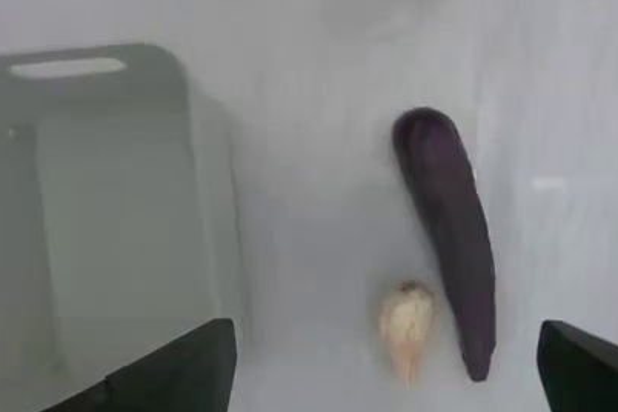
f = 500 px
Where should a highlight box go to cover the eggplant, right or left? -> Right.
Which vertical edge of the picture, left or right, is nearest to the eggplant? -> Right.
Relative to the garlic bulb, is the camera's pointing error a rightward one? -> No.
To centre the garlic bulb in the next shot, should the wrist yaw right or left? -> Right.
